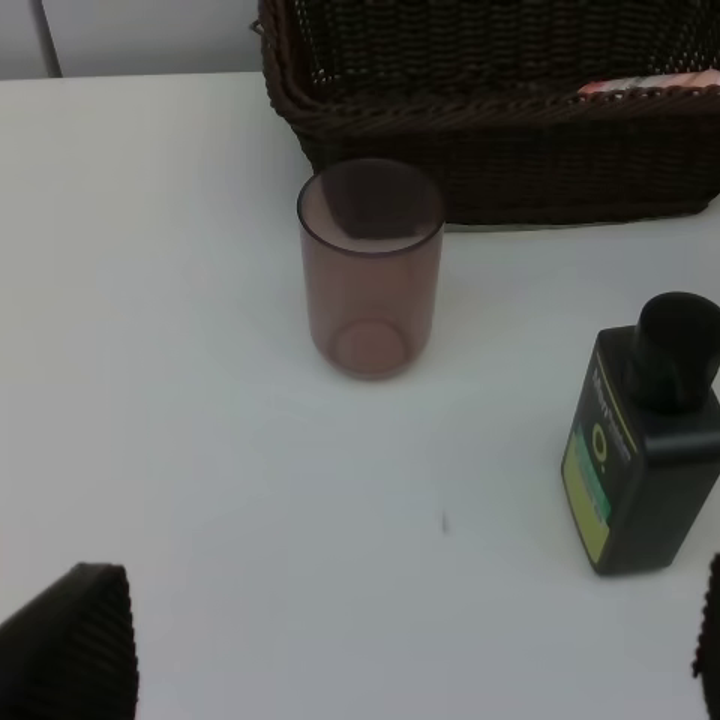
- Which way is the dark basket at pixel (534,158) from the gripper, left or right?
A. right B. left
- A.
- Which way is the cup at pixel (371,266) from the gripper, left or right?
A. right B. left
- B.
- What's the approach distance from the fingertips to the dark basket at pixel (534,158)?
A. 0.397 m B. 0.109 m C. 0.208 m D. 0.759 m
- A.
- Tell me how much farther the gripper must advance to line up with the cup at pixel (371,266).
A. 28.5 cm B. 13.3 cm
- A.
